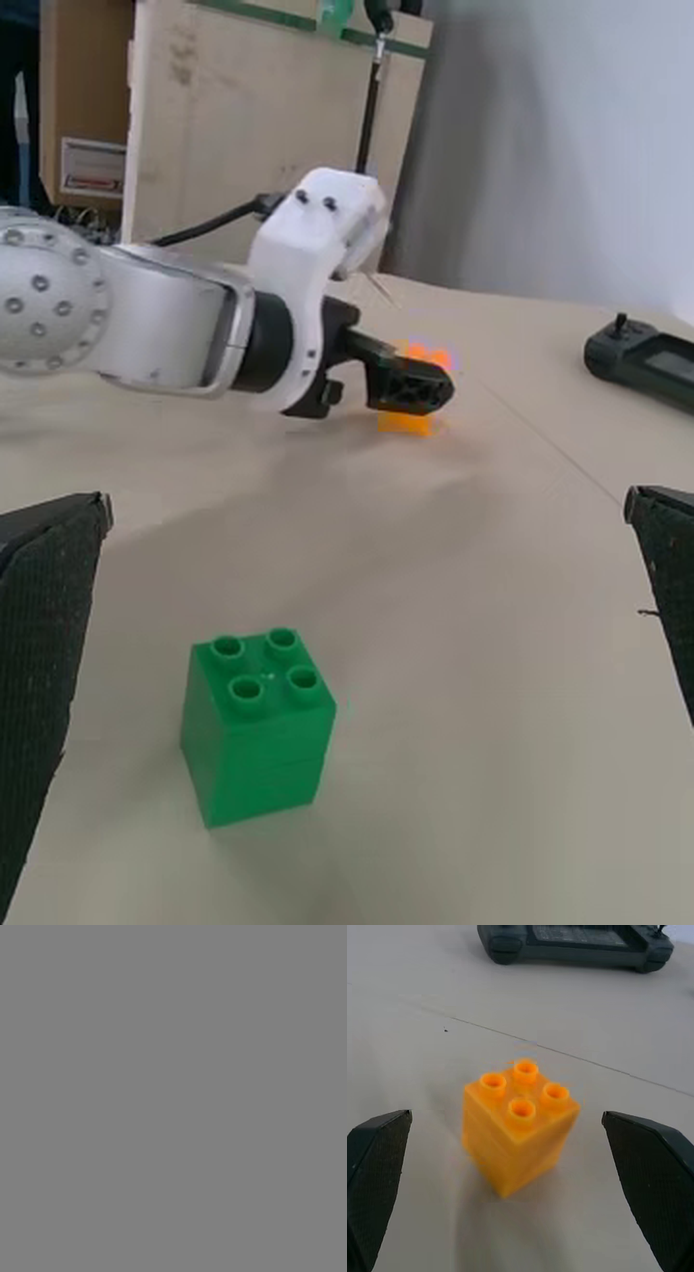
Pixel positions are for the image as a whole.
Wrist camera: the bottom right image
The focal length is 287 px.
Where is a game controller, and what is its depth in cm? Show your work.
Location: (578, 941)
Edge pixels: (484, 949), (673, 949)
Size in pixels = 673 − 484 = 189 px
Physical size ≈ 20.8 cm
Distance from the camera = focal length × physical size ÷ size in pixels = 287 × 20.8 ÷ 189 = 31.6 cm
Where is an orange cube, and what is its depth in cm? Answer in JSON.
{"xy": [516, 1125], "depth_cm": 9.8}
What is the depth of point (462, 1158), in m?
0.128
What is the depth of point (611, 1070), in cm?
18.4
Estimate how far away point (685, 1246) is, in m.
0.062
